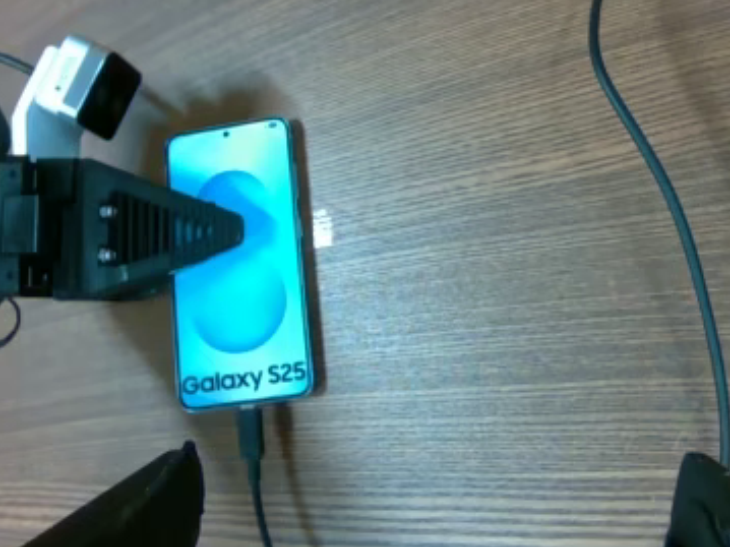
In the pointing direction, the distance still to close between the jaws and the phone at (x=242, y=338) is 20 cm.
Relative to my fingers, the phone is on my left.
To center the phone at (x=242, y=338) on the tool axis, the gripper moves 10 cm left and 11 cm down.
